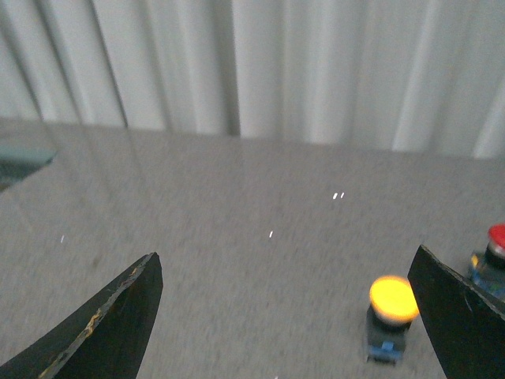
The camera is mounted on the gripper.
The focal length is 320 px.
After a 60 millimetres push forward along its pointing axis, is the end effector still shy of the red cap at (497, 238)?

Yes

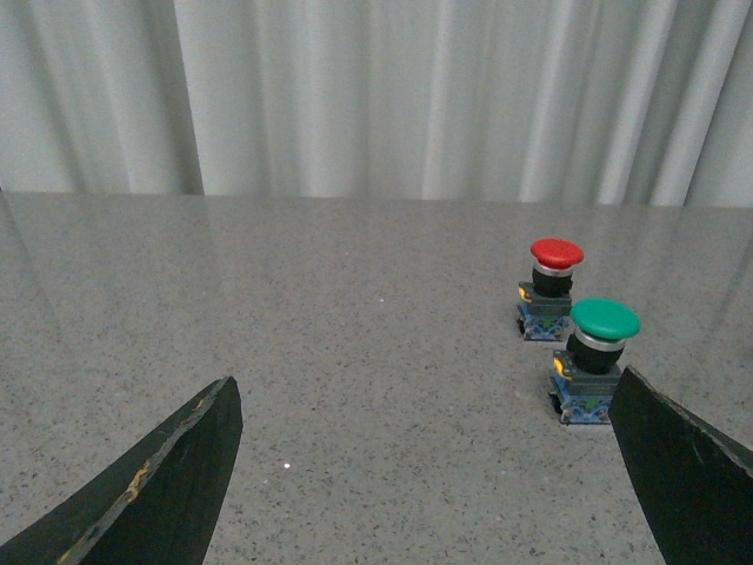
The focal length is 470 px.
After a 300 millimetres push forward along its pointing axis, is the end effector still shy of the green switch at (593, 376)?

No

